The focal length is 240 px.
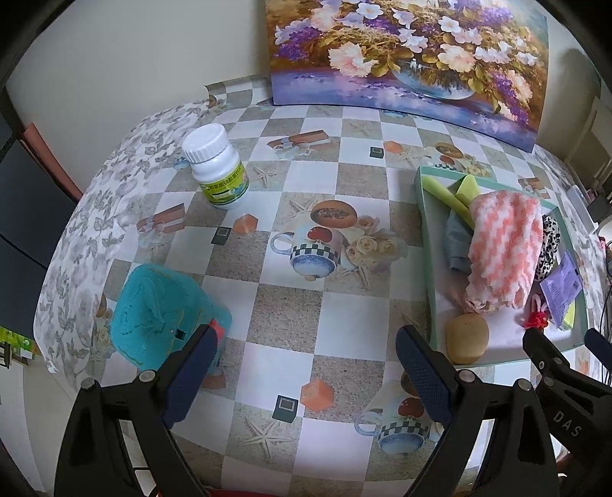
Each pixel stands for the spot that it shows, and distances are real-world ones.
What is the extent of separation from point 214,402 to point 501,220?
31.8cm

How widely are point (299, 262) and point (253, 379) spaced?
0.125 m

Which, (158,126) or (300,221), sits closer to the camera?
(300,221)

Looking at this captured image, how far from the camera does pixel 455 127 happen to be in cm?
32.7

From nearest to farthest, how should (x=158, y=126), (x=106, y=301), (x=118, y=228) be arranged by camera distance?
1. (x=106, y=301)
2. (x=118, y=228)
3. (x=158, y=126)

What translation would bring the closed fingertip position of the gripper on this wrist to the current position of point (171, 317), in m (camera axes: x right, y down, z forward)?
(-0.090, 0.002, 0.006)

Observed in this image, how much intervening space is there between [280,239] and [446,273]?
18.2 cm

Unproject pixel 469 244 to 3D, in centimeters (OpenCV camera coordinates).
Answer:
(17.1, -1.9, 20.2)

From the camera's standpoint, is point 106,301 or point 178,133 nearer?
point 106,301

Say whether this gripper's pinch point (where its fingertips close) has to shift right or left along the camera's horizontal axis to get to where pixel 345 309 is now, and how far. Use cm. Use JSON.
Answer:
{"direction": "right", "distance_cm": 3.9}

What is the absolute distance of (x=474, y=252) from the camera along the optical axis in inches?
6.18

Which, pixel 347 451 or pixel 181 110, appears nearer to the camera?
pixel 347 451

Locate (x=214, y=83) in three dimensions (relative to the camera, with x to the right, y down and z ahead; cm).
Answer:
(-20.6, -40.7, 38.6)

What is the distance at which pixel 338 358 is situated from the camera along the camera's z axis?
197 mm

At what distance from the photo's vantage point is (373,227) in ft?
0.820

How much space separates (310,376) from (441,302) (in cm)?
14.5

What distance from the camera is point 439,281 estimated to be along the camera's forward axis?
0.213 m

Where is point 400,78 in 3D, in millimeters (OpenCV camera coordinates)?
(171, -330, 297)

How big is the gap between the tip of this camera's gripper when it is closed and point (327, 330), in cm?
8.6

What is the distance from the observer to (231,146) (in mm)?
221

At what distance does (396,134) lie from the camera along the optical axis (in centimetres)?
31.8

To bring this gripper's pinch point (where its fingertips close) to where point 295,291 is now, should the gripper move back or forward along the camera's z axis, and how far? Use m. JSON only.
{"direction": "forward", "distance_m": 0.098}

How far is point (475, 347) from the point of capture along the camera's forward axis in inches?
6.48

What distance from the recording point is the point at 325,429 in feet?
0.554

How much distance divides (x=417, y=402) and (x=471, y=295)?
0.362 ft

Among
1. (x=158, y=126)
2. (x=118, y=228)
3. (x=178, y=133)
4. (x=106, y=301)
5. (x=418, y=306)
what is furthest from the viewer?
(x=158, y=126)

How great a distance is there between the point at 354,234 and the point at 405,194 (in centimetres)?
9.2
